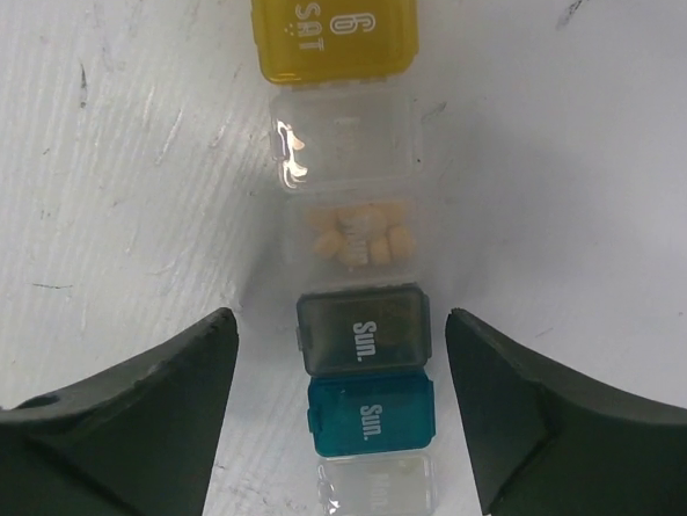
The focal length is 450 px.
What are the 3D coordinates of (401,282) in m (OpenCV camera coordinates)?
(0.020, 0.008, 0.154)

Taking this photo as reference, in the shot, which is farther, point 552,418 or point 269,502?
point 269,502

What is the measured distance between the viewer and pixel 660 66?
0.136 meters

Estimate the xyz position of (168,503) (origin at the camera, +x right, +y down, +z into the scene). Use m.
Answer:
(-0.036, 0.051, 0.092)

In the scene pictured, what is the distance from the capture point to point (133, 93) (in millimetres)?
141

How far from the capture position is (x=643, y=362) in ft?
0.528

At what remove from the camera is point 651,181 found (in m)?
0.145

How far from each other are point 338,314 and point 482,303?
5.4 cm

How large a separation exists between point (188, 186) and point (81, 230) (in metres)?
0.041

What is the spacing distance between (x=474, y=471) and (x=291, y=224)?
92mm

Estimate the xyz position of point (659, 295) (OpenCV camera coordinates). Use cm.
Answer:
(11.0, 1.3, 15.5)

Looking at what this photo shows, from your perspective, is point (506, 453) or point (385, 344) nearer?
point (506, 453)

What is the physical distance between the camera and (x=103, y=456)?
6.8 cm

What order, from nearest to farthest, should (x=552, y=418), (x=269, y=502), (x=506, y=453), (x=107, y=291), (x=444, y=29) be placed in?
(x=552, y=418), (x=506, y=453), (x=444, y=29), (x=107, y=291), (x=269, y=502)

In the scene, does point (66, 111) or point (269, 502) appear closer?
point (66, 111)

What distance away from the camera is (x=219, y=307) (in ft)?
0.512

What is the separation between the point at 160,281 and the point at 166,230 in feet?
0.060

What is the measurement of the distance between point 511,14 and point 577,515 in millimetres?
131

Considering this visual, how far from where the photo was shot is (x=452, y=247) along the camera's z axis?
5.97 inches

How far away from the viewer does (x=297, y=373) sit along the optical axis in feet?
0.539

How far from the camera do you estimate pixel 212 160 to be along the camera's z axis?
14.6cm

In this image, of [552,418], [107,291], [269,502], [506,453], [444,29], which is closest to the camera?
[552,418]

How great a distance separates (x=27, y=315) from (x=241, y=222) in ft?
0.283
